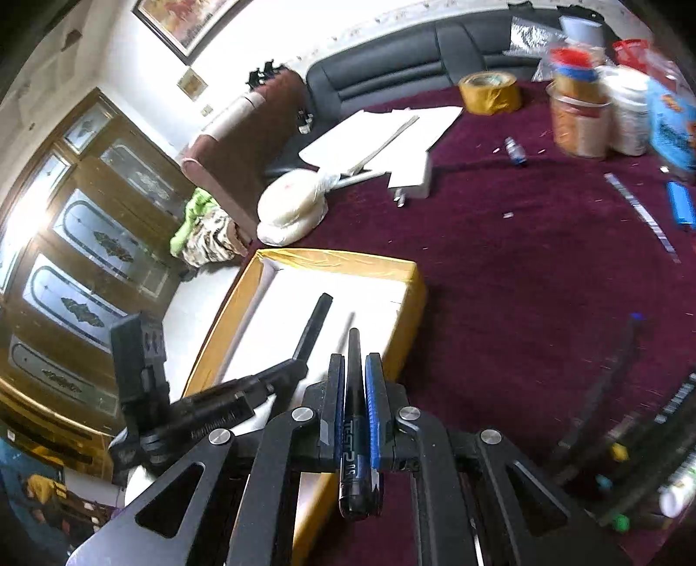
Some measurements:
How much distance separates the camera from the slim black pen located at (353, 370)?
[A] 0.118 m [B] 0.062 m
A
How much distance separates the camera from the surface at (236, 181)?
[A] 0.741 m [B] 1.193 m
B
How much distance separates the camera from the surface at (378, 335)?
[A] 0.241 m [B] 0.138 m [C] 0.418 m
A
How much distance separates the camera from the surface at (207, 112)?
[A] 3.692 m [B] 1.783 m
B
